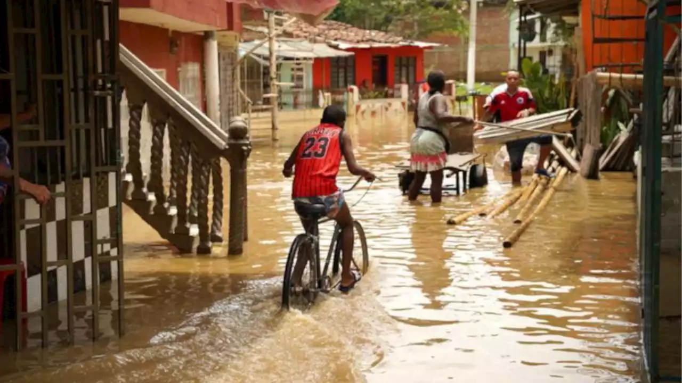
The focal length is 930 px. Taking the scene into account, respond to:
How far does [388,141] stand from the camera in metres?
23.3

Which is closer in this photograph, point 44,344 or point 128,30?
point 44,344

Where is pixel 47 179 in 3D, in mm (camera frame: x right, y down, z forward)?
(-2003, -82, 6355)

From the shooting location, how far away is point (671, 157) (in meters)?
8.03

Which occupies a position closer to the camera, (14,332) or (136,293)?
(14,332)

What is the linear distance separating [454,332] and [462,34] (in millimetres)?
41120

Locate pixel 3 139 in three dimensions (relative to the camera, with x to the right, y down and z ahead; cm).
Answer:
(-211, -33, 584)

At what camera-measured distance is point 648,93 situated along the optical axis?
5.05 meters

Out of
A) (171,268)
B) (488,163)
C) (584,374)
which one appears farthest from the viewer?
(488,163)

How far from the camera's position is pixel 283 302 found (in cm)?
645

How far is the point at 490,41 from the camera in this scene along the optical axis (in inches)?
1961

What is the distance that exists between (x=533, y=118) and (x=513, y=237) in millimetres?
4495

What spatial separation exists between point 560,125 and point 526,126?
0.54 meters

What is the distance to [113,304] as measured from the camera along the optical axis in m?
7.11

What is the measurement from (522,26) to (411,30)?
87.6 ft

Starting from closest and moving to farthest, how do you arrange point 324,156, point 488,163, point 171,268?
point 324,156 < point 171,268 < point 488,163

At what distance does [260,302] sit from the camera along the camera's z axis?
22.8 ft

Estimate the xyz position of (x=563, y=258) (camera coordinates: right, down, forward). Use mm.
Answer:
(2069, 622, 8672)

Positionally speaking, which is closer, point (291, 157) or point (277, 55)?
point (291, 157)

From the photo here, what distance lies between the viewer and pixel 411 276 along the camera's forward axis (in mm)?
7996

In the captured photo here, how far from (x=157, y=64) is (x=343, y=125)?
9.13 metres

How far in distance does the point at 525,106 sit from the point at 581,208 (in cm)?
254

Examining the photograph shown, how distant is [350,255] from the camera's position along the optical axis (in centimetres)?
722
